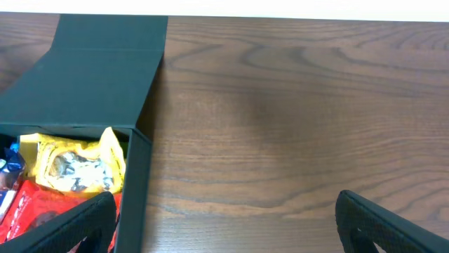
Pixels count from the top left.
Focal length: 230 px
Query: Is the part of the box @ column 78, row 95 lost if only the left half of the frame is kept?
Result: no
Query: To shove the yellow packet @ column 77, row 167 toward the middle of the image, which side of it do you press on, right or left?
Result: left
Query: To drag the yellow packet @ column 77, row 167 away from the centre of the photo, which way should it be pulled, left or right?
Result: left
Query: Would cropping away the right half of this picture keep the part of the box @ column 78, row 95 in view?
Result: yes
